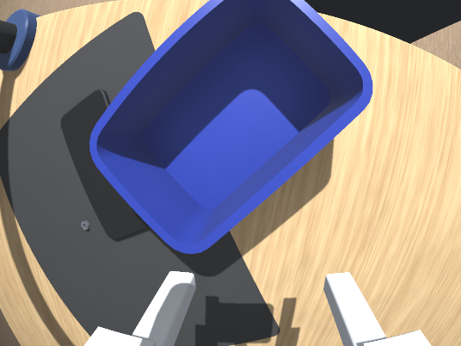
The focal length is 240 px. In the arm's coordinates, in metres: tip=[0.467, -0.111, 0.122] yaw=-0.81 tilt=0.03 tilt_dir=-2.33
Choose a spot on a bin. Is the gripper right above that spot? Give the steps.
Bin: pixel (228, 111)
Spot straight below the gripper: (260, 209)
Offset right in the picture ≈ -0.028 m
Offset up in the picture ≈ 0.090 m
Picture right, in the arm's axes = (cos(yaw), sin(yaw)) = (cos(-0.81), sin(-0.81)) = (0.689, -0.724)
Picture up, in the arm's axes = (-sin(yaw), cos(yaw)) = (0.724, 0.689)
Move = offset right * picture right + offset up * picture up = -0.028 * (0.689, -0.724) + 0.090 * (0.724, 0.689) = (0.046, 0.082) m
Goal = tip + move = (0.467, -0.111) + (0.046, 0.082) = (0.513, -0.029) m
Distance to move = sqrt(0.046^2 + 0.082^2) = 0.094 m
Lined up (within 0.02 m)? 0.094 >= 0.02, so no
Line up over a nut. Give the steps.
Nut: pixel (83, 225)
Spot straight below the gripper: (260, 209)
Offset right in the picture ≈ -0.209 m
Offset up in the picture ≈ -0.029 m
Picture right, in the arm's axes = (cos(yaw), sin(yaw)) = (cos(-0.81), sin(-0.81)) = (0.689, -0.724)
Picture up, in the arm's axes = (-sin(yaw), cos(yaw)) = (0.724, 0.689)
Move = offset right * picture right + offset up * picture up = -0.209 * (0.689, -0.724) + (-0.029) * (0.724, 0.689) = (-0.165, 0.131) m
Goal = tip + move = (0.467, -0.111) + (-0.165, 0.131) = (0.302, 0.020) m
Distance to move = sqrt((-0.165)^2 + 0.131^2) = 0.211 m
Lined up before moving (within 0.02 m)? 0.211 >= 0.02, so no
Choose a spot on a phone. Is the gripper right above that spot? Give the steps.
Phone: pixel (90, 178)
Spot straight below the gripper: (260, 209)
Offset right in the picture ≈ -0.179 m
Offset up in the picture ≈ 0.030 m
Picture right, in the arm's axes = (cos(yaw), sin(yaw)) = (cos(-0.81), sin(-0.81)) = (0.689, -0.724)
Picture up, in the arm's axes = (-sin(yaw), cos(yaw)) = (0.724, 0.689)
Move = offset right * picture right + offset up * picture up = -0.179 * (0.689, -0.724) + 0.030 * (0.724, 0.689) = (-0.102, 0.150) m
Goal = tip + move = (0.467, -0.111) + (-0.102, 0.150) = (0.365, 0.039) m
Distance to move = sqrt((-0.102)^2 + 0.150^2) = 0.181 m
Lined up (within 0.02 m)? 0.181 >= 0.02, so no
